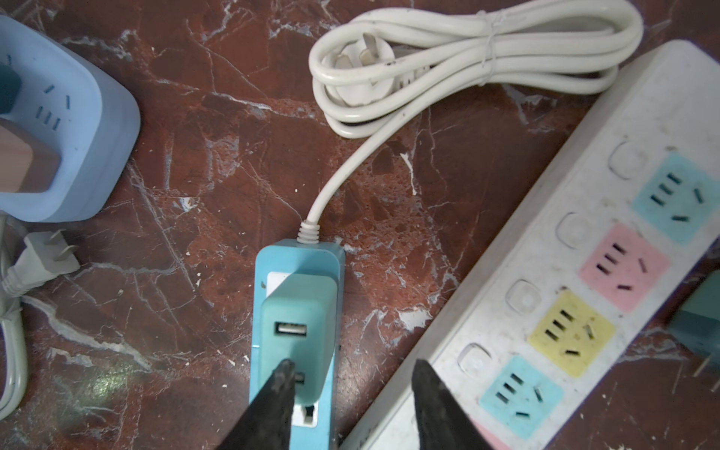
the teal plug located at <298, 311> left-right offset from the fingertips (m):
left 0.018
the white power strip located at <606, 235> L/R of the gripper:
right
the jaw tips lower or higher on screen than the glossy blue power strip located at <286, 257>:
lower
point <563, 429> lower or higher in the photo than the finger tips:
lower
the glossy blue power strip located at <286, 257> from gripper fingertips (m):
0.070
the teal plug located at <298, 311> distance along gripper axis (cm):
1.2
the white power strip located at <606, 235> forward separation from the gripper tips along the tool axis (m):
0.054
